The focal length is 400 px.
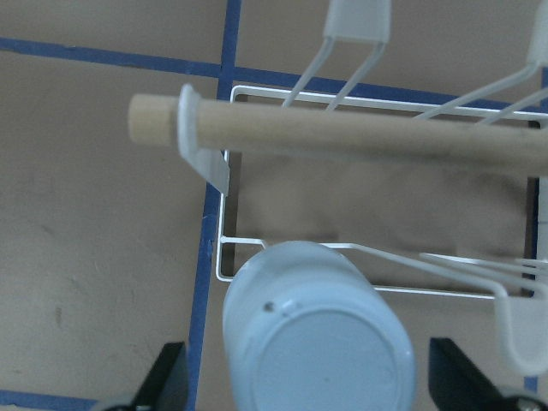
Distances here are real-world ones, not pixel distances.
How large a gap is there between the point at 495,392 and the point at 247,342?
7.1cm

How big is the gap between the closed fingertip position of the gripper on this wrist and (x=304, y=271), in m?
0.05

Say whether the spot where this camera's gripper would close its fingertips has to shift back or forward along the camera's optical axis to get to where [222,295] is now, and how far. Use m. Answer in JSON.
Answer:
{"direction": "forward", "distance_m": 0.111}

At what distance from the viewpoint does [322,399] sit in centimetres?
11.6

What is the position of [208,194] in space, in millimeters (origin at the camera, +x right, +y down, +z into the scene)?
(-49, -6, 273)

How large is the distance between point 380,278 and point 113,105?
22.1 centimetres

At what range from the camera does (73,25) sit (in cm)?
27.6

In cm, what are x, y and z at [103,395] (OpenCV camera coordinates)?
(-11.8, 12.9, 26.4)

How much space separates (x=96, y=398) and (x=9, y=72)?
0.757 feet

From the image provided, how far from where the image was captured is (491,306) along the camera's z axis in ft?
0.91

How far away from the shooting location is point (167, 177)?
273 mm

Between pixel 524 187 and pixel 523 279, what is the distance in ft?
0.21

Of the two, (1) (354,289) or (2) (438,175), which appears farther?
(2) (438,175)

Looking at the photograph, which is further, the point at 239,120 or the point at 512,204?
the point at 512,204

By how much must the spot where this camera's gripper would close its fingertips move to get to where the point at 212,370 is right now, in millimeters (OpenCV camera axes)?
(-56, 53, 108)

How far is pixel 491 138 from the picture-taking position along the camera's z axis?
10.5 cm

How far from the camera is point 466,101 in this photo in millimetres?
280

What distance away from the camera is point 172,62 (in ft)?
0.91

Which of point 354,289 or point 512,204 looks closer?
point 354,289

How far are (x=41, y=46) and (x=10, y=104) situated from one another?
0.150ft

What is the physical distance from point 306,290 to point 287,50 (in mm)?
212

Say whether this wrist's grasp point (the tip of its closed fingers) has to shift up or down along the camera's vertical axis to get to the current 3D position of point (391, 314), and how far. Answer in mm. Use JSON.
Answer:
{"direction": "up", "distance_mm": 26}

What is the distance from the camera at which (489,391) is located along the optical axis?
0.11m

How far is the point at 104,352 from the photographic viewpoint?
26.5 cm

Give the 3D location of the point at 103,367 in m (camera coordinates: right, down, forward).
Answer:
(-0.118, 0.111, 0.265)
